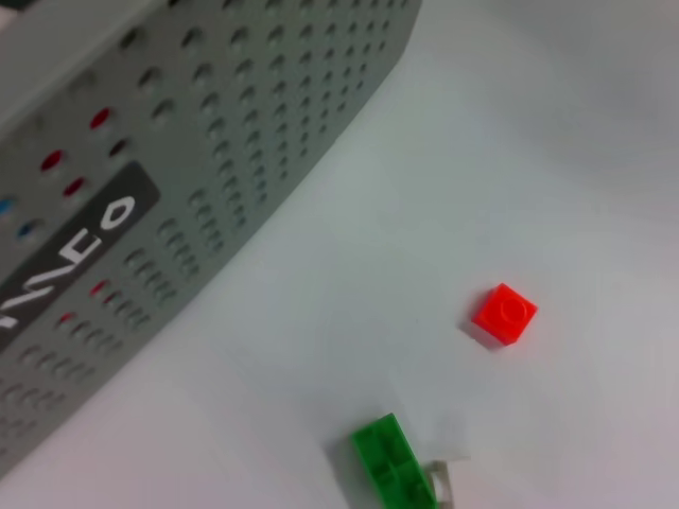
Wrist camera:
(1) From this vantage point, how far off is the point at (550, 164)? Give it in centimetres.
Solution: About 25 cm from the camera.
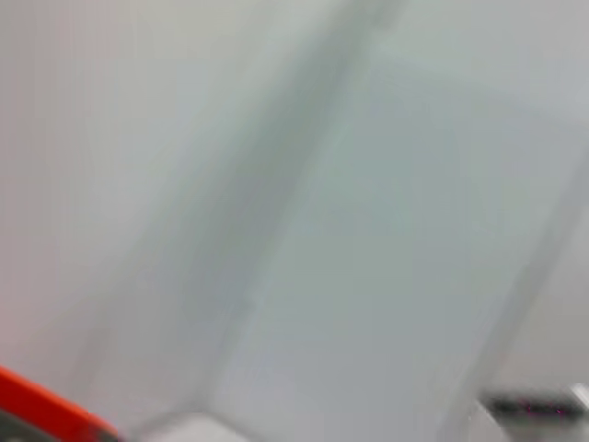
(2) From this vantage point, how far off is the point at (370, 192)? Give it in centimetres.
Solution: About 89 cm from the camera.
